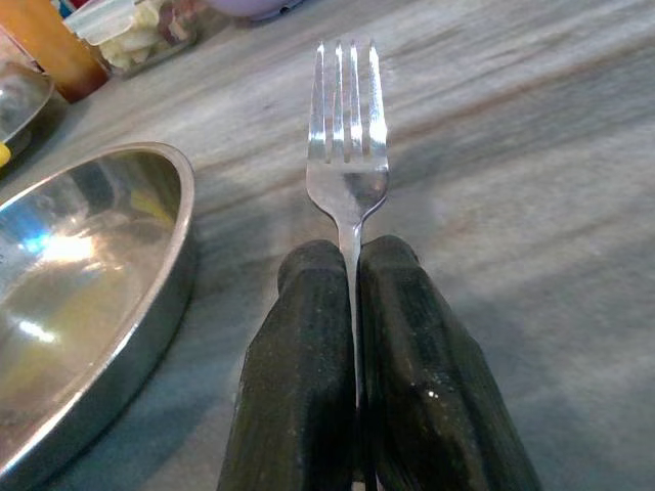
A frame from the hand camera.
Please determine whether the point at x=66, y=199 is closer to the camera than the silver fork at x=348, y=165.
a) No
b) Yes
a
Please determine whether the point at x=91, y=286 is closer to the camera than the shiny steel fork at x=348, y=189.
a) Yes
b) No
b
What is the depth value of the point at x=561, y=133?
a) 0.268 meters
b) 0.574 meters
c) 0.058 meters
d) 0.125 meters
d
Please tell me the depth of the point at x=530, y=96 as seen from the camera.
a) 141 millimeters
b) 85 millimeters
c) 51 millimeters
a
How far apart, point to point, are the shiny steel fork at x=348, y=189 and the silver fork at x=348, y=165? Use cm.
1.1 centimeters
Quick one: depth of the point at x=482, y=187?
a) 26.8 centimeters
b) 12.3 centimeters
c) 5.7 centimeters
b
